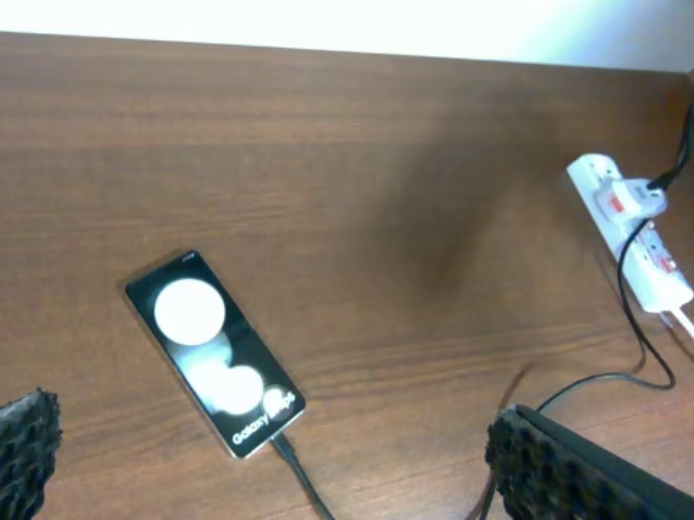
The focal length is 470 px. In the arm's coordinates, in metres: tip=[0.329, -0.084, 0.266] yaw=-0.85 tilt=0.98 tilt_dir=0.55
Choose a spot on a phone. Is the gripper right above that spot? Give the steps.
Phone: at (243, 389)
Going straight down, the gripper lands at: (185, 491)
Offset right in the picture ~ 0.037 m
Offset up in the picture ~ 0.073 m
Picture right, in the arm's axes = (cos(yaw), sin(yaw)) = (cos(-0.85), sin(-0.85)) = (0.660, -0.751)
Picture up, in the arm's axes = (-sin(yaw), cos(yaw)) = (0.751, 0.660)
Move = offset right * picture right + offset up * picture up = 0.037 * (0.660, -0.751) + 0.073 * (0.751, 0.660) = (0.079, 0.020) m
New position = tip + move = (0.329, -0.084) + (0.079, 0.020) = (0.408, -0.064) m
Length of the move = sqrt(0.079**2 + 0.020**2) = 0.081 m
Lined up (within 0.02 m)? 0.081 >= 0.02, so no
